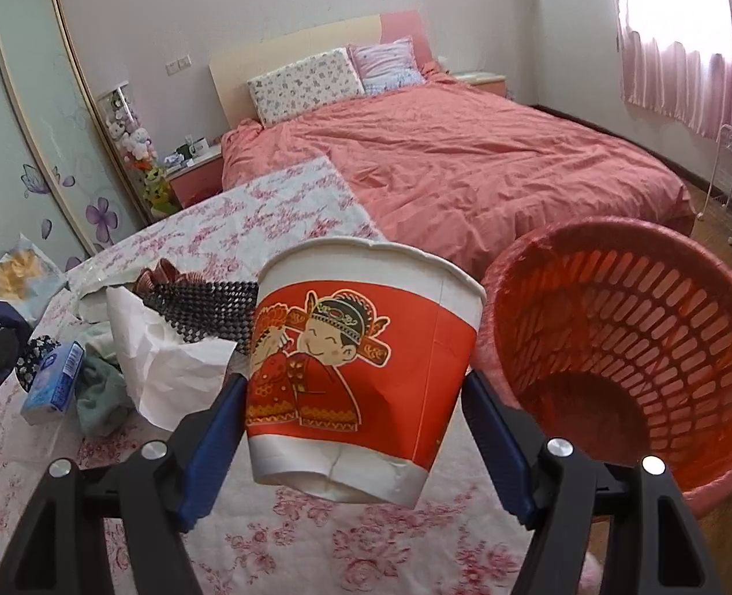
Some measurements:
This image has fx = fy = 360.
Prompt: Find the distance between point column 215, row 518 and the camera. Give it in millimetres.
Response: ~159 mm

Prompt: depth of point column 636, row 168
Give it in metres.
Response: ~0.807 m

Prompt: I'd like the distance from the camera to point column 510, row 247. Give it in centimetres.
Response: ~29.0 cm

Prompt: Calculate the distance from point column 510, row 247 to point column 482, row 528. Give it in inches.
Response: ~9.0 in

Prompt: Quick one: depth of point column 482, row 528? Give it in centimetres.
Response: ~13.5 cm

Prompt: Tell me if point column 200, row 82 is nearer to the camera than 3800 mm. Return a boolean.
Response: true

